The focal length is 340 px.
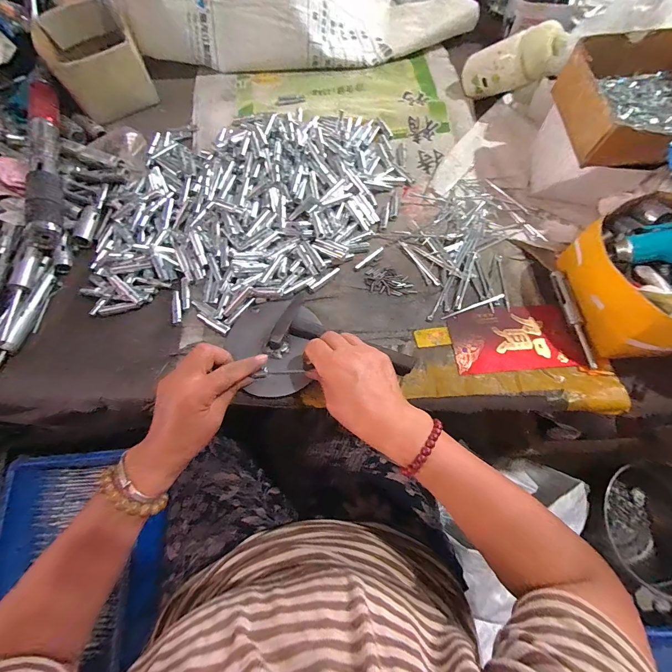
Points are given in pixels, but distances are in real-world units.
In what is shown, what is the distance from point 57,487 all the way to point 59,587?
1.496 ft

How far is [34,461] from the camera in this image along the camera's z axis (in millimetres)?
629

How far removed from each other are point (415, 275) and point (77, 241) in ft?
1.61

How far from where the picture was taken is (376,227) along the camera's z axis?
512 millimetres

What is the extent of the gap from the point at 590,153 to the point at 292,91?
497 mm

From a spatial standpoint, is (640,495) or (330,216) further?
(640,495)

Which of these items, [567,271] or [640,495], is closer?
[567,271]

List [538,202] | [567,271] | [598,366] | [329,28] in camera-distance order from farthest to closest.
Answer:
[329,28] → [538,202] → [567,271] → [598,366]

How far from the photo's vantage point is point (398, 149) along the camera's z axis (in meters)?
0.57

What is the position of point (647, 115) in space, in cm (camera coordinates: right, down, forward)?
(41.8, -29.5, 45.7)

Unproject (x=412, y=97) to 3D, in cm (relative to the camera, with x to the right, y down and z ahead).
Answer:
(13.7, -43.1, 61.4)

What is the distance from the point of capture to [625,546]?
0.90m

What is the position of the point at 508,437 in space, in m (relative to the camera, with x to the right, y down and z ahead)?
(0.399, 0.235, 0.789)

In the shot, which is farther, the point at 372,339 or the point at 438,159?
the point at 438,159

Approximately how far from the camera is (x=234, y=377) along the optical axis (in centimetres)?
37.1

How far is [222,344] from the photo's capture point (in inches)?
17.43

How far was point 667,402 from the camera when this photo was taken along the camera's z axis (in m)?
0.40

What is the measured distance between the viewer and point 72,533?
329mm

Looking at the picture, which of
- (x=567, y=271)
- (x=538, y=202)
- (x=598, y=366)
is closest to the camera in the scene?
(x=598, y=366)

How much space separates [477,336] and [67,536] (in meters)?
0.49

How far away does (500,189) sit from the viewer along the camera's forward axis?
533mm

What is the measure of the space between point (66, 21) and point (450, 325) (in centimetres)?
81.0

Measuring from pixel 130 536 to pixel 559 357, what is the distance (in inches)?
20.64
